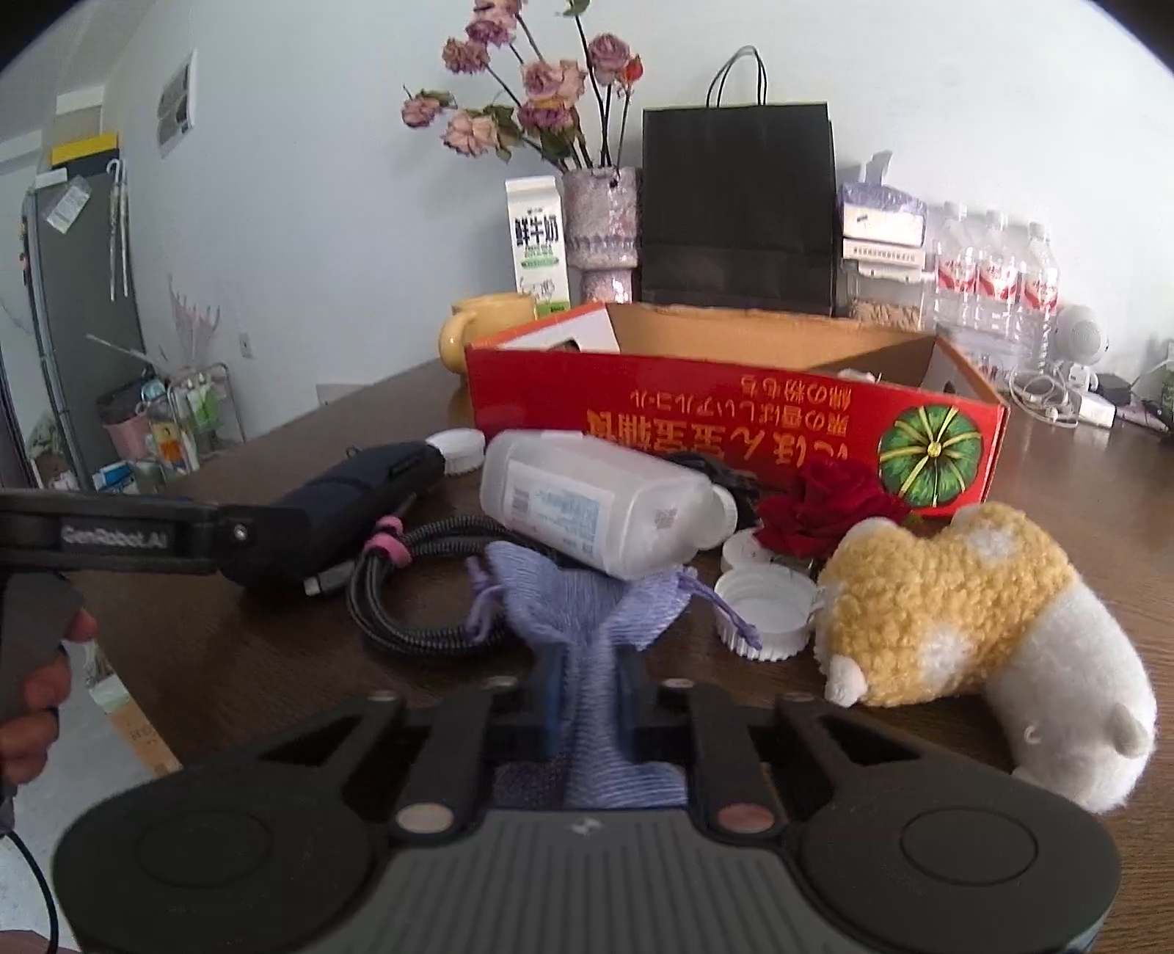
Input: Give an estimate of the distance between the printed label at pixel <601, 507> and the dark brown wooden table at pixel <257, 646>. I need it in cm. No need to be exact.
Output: 16 centimetres.
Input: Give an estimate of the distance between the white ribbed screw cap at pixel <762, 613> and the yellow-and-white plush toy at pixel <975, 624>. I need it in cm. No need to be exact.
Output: 8 centimetres.
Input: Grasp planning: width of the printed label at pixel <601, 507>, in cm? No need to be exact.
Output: 3 centimetres.
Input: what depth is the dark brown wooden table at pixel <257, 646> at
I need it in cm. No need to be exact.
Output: 20 centimetres.
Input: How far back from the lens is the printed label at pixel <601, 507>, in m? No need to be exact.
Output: 0.21 metres.
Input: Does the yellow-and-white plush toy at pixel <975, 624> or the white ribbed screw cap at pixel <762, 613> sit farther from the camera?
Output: The white ribbed screw cap.
